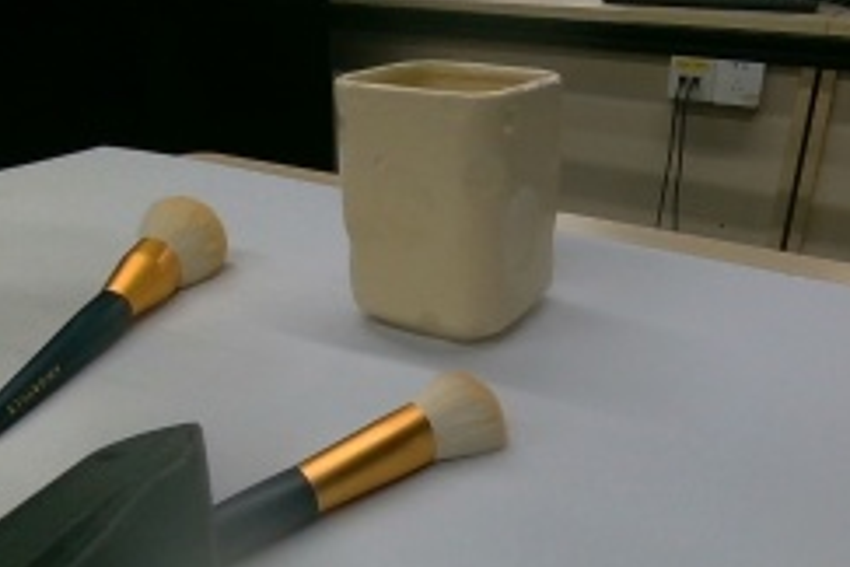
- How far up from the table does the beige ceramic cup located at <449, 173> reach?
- 10.8 cm
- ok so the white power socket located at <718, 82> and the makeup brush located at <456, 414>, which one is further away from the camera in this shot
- The white power socket
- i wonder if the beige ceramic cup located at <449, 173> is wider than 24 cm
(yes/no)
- No
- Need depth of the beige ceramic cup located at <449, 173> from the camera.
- 30.2 cm
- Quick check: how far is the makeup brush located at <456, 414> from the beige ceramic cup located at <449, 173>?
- 10.4 cm
